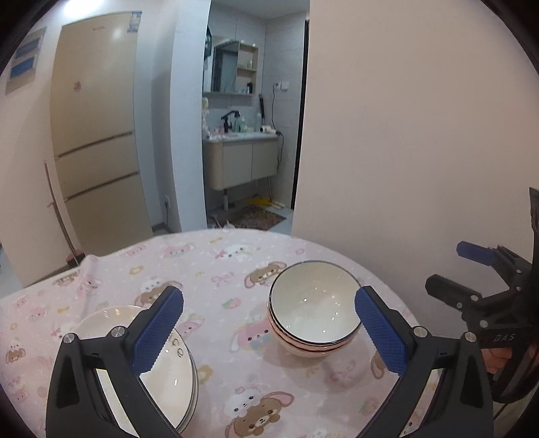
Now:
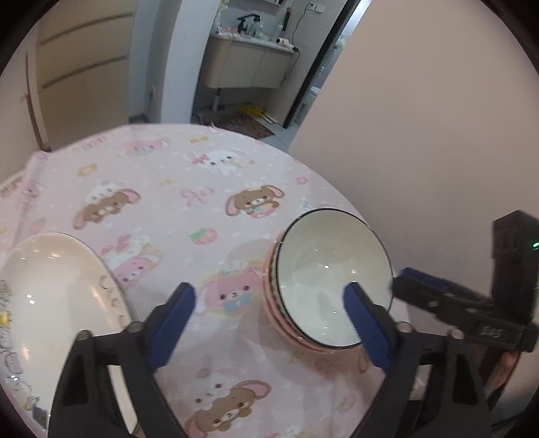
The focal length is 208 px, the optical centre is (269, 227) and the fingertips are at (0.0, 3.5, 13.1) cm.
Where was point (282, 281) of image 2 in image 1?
[281, 315]
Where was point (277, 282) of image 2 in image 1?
[274, 314]
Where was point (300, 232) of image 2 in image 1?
[284, 282]
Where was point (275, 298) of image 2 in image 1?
[278, 327]
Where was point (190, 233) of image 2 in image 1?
[222, 303]
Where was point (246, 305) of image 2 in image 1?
[267, 342]
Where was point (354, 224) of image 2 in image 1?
[330, 268]
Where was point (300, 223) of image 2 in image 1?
[282, 276]
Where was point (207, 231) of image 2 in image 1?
[233, 300]
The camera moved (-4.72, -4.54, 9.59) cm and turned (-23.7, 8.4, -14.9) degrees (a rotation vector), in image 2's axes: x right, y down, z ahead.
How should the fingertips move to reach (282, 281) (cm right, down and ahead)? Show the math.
In image 1: (281, 315)
Lens distortion: too large to triangulate
Estimated depth ≈ 17.0 cm
Right of the camera ≈ 1.1 cm
Down from the camera ≈ 4.6 cm
From the fingertips = (right, down, depth) − fingertips = (1.1, 4.6, 17.0) − (0.0, 3.5, 13.1) = (1.1, 1.1, 3.9) cm
Would closing now pinch that exact spot? no
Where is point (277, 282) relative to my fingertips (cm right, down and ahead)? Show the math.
In image 1: (274, 314)
Lens distortion: too large to triangulate
Estimated depth ≈ 13.4 cm
Right of the camera ≈ 0.5 cm
Down from the camera ≈ 3.7 cm
From the fingertips = (right, down, depth) − fingertips = (0.5, 3.7, 13.4) − (0.0, 3.5, 13.1) = (0.5, 0.2, 0.3) cm
Would closing now pinch that exact spot? yes
